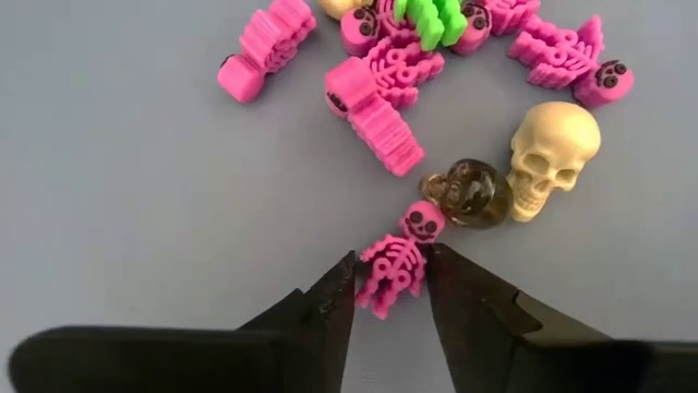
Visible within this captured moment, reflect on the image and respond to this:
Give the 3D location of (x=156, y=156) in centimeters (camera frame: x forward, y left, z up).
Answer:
(11.1, 6.2, 1.4)

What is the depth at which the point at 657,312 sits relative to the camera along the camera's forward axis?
4.03 inches

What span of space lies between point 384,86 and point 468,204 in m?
0.041

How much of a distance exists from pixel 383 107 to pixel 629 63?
0.080m

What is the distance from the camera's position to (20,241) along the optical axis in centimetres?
11.1

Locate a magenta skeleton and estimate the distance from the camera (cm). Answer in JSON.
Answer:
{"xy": [397, 260], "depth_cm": 9.6}

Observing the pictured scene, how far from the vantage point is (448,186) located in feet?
0.321

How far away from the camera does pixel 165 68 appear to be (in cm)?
11.3

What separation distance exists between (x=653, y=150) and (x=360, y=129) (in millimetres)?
89

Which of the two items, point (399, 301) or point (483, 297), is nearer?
point (483, 297)

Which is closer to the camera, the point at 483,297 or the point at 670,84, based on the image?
the point at 483,297

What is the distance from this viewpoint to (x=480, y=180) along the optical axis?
9.4 cm

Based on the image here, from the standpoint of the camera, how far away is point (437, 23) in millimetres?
91

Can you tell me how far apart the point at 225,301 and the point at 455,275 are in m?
0.069

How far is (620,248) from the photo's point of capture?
10.4 cm

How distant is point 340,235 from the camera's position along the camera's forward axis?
0.353 feet

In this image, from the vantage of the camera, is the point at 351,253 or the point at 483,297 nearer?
the point at 483,297

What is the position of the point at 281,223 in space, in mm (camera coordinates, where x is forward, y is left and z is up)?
(109, 22, -7)
